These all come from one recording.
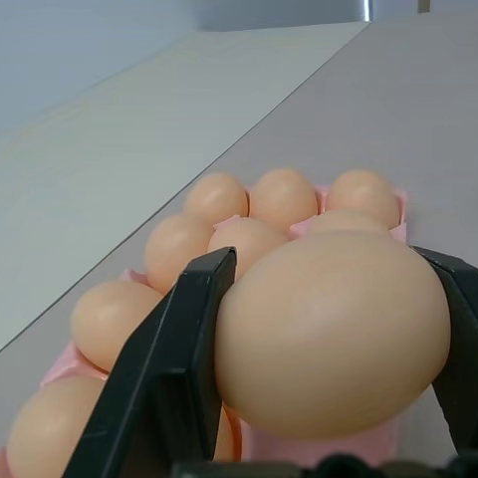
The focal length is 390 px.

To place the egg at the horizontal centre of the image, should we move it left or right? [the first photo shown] Left
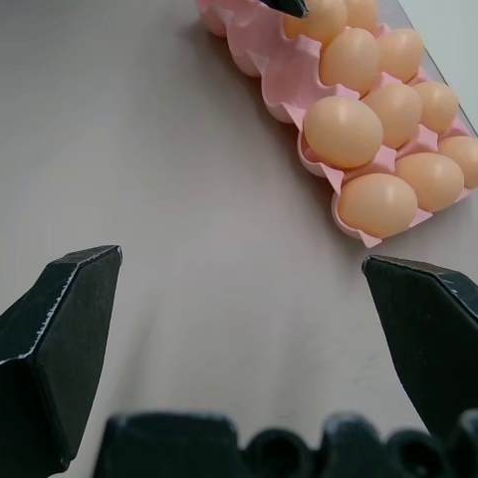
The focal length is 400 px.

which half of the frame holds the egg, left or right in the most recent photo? Right
